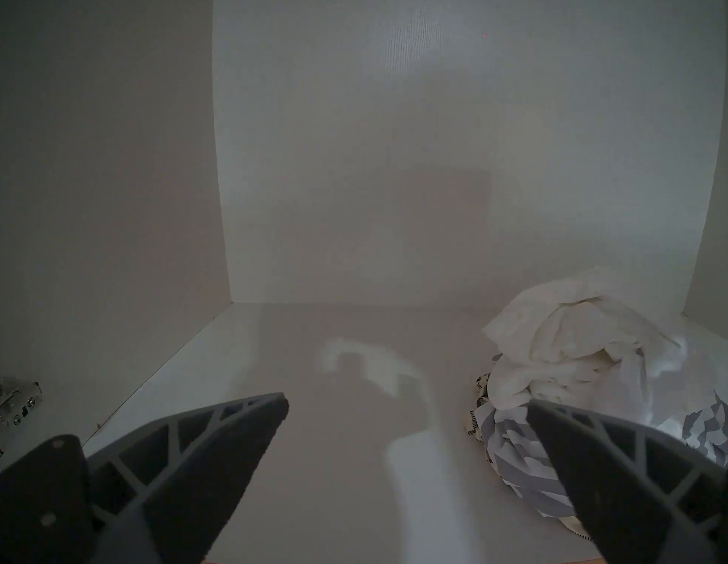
what is distance of pixel 726,408 to the camera
Answer in centimeters. Round it.
It's roughly 28 centimetres from the lens.
what is distance of pixel 251,393 to the camera
Answer in centimeters. Round it.
It's roughly 44 centimetres from the lens.
what is distance of pixel 520,537 to the camera
Answer in centimeters. Round it.
It's roughly 24 centimetres from the lens.
what is distance of pixel 371,504 to the camera
Answer in centimeters. Round it.
It's roughly 28 centimetres from the lens.
what is distance of pixel 210,301 to the camera
Answer in centimeters. Round it.
It's roughly 64 centimetres from the lens.
what is distance of pixel 215,349 to the camera
Answer in centimeters. Round it.
It's roughly 55 centimetres from the lens.
Depth estimate for pixel 460,482, please. Answer in centimeters. Round it.
Roughly 30 centimetres.
need distance pixel 251,393 to pixel 520,537
Answer in centimeters. Round it.
It comes to 33 centimetres.
